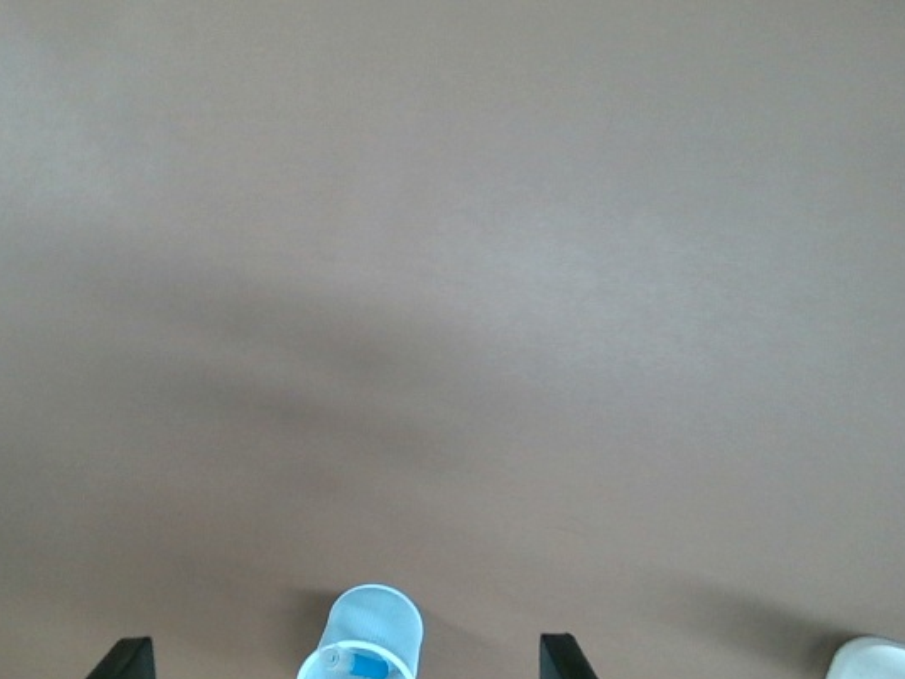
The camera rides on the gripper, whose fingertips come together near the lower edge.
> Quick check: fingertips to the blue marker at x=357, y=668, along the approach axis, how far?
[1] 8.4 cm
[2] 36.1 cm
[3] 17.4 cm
[2] 36.1 cm
